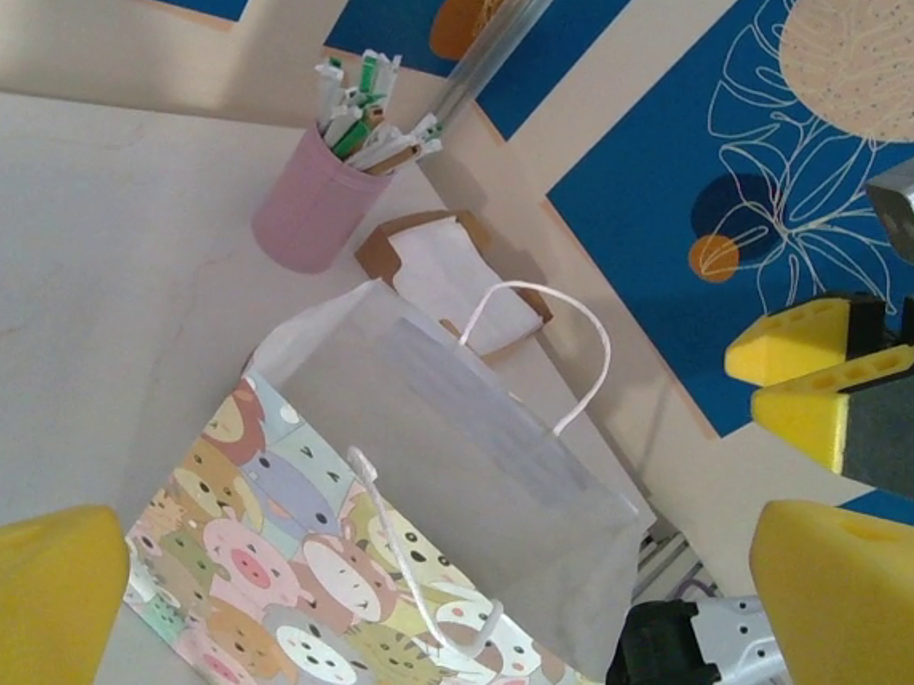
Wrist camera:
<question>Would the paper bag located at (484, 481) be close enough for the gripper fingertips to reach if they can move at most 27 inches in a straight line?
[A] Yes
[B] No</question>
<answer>A</answer>
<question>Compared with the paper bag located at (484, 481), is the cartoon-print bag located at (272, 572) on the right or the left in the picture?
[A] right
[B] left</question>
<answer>B</answer>
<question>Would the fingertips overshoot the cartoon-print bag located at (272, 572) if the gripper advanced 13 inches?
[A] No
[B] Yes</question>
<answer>B</answer>
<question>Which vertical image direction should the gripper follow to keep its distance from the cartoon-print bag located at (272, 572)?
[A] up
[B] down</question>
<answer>A</answer>
